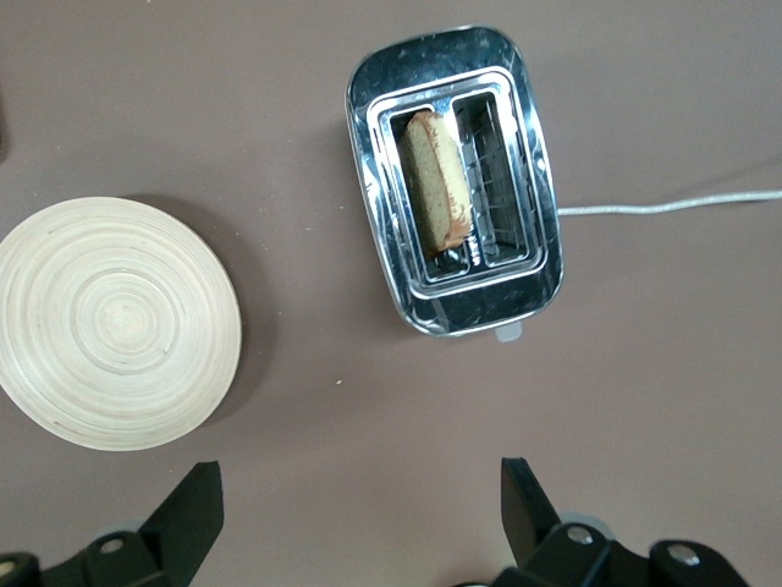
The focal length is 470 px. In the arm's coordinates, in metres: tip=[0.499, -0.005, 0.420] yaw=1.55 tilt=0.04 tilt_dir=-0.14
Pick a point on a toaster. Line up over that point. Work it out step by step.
Toaster: pixel (538, 196)
Where the gripper would land: (383, 291)
Offset right in the image: about 0.134 m
Offset up in the image: about 0.105 m
Image right, in the arm's axes = (cos(yaw), sin(yaw)) = (cos(1.55), sin(1.55)) = (0.021, 1.000)
Image up, in the arm's axes = (-sin(yaw), cos(yaw)) = (-1.000, 0.021)
Move = offset right * image right + offset up * image up = 0.134 * (0.021, 1.000) + 0.105 * (-1.000, 0.021) = (-0.102, 0.136) m
Goal = tip + move = (0.499, -0.005) + (-0.102, 0.136) = (0.397, 0.131) m
Distance to move = sqrt((-0.102)^2 + 0.136^2) = 0.170 m
Lined up before the move (within 0.02 m)? 0.170 >= 0.02, so no
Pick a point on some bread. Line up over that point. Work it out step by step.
Bread: pixel (439, 196)
Where the gripper would land: (383, 291)
Offset right in the image: about 0.049 m
Offset up in the image: about 0.104 m
Image right, in the arm's axes = (cos(yaw), sin(yaw)) = (cos(1.55), sin(1.55)) = (0.021, 1.000)
Image up, in the arm's axes = (-sin(yaw), cos(yaw)) = (-1.000, 0.021)
Move = offset right * image right + offset up * image up = 0.049 * (0.021, 1.000) + 0.104 * (-1.000, 0.021) = (-0.103, 0.051) m
Goal = tip + move = (0.499, -0.005) + (-0.103, 0.051) = (0.396, 0.046) m
Distance to move = sqrt((-0.103)^2 + 0.051^2) = 0.115 m
Lined up before the move (within 0.02 m)? 0.115 >= 0.02, so no
